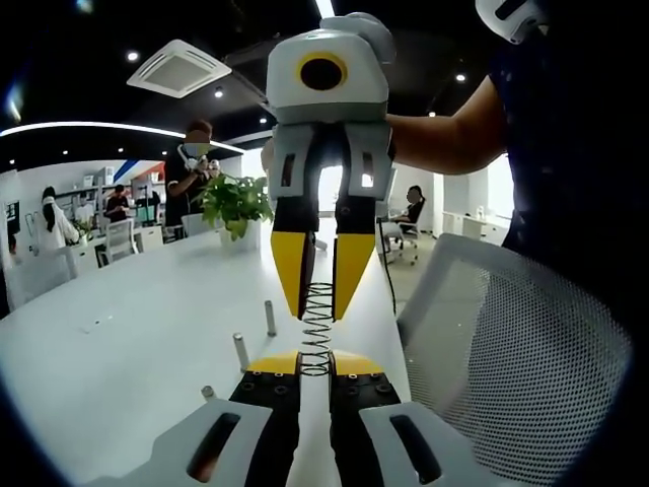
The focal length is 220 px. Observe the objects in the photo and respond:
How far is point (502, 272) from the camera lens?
0.179 meters

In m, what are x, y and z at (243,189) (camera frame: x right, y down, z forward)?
(-0.297, -0.250, 0.786)

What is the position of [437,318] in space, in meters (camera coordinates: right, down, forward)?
(0.167, 0.093, 0.262)

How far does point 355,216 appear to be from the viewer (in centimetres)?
11.6

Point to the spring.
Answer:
[316, 327]

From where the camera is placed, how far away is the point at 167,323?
319 mm

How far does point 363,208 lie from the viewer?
11.7 centimetres

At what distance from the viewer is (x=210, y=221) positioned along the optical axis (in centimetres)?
82.8

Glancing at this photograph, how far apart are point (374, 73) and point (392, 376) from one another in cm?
29.2

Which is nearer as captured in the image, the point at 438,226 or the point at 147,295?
the point at 147,295

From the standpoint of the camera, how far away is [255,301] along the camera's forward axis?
0.427 meters

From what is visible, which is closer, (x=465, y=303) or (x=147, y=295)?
(x=465, y=303)

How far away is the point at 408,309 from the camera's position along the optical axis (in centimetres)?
33.4

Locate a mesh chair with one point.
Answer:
(507,346)

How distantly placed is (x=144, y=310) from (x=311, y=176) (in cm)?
47.4

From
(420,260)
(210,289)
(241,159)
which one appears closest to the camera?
(210,289)

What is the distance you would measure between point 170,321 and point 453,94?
464.9cm

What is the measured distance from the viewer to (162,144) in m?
3.805

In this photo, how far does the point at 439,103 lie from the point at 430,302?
185.11 inches
